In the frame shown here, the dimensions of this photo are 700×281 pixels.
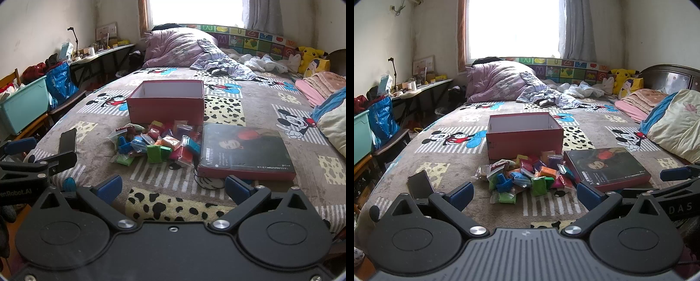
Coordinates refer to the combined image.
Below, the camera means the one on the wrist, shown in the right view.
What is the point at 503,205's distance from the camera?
0.396 m

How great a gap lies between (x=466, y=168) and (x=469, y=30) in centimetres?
195.8

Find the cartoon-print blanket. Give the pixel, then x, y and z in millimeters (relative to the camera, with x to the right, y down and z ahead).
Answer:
(462, 138), at (-301, -27, 732)

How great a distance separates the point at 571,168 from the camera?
519 millimetres

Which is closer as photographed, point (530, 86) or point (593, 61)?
point (530, 86)

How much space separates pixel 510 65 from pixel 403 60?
146.5 cm

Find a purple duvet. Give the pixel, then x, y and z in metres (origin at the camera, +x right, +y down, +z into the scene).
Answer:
[496, 80], at (-0.265, -0.590, 1.401)

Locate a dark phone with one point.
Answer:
[420,183]

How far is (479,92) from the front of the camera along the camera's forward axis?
142.3cm

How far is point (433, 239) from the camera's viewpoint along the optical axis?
0.156 ft

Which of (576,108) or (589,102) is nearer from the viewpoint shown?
(576,108)

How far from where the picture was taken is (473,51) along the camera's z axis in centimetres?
174.8

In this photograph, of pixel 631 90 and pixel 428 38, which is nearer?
pixel 631 90

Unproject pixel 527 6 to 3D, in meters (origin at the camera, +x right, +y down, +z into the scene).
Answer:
(0.022, -1.736, 1.484)

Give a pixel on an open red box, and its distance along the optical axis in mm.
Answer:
(525, 135), 552 mm

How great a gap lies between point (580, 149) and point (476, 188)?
431 millimetres

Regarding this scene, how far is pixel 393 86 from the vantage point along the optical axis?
4.144 feet

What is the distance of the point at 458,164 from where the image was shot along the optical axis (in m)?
0.547

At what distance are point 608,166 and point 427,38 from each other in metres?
2.465

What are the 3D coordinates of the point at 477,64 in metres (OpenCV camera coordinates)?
(-0.510, -0.846, 1.515)

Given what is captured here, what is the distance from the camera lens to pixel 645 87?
4.198ft

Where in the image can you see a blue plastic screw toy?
[503,183]
